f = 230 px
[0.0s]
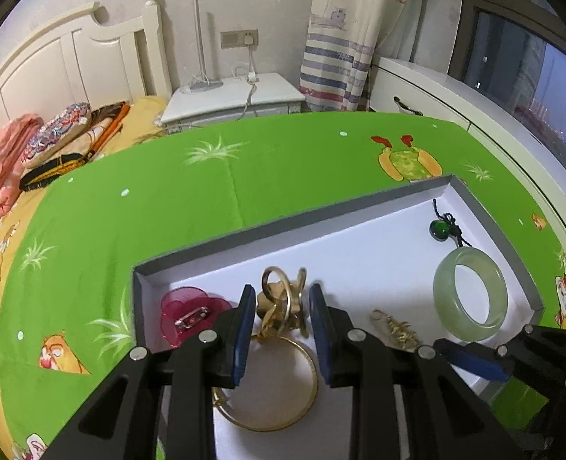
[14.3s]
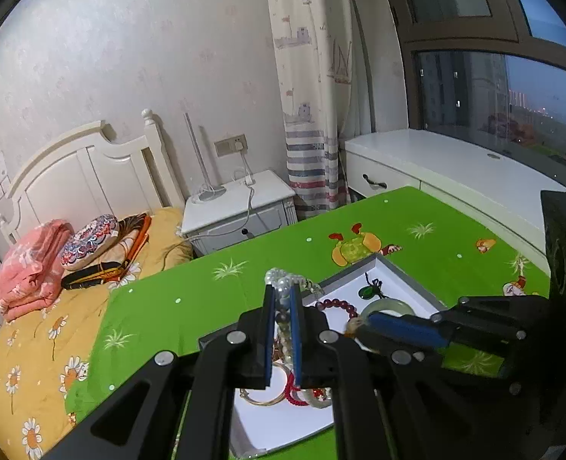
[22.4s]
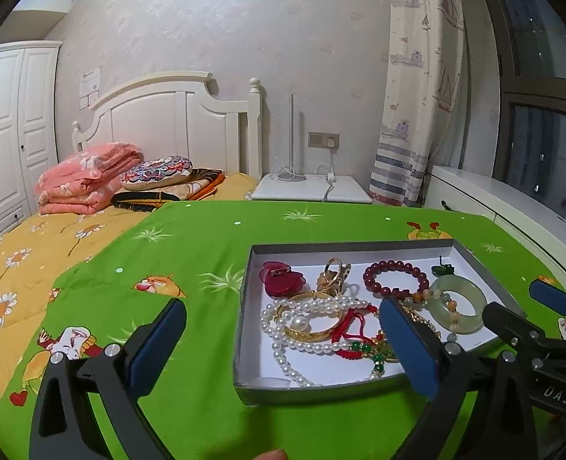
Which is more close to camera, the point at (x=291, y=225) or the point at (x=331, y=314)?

the point at (x=331, y=314)

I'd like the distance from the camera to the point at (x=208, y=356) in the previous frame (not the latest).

68 millimetres

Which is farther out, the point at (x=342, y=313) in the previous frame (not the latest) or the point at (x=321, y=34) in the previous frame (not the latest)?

the point at (x=321, y=34) in the previous frame (not the latest)

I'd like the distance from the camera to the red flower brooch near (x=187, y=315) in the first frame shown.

116 millimetres

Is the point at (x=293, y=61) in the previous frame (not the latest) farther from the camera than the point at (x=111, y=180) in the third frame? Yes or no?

no

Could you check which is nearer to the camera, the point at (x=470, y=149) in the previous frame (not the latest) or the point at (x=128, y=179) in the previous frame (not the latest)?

the point at (x=470, y=149) in the previous frame (not the latest)

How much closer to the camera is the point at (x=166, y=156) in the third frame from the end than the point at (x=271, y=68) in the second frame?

828 millimetres

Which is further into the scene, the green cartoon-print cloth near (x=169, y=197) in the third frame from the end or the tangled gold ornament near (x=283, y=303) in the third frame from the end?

the green cartoon-print cloth

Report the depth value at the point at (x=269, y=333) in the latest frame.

190 millimetres

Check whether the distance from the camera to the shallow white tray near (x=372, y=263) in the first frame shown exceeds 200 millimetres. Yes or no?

no

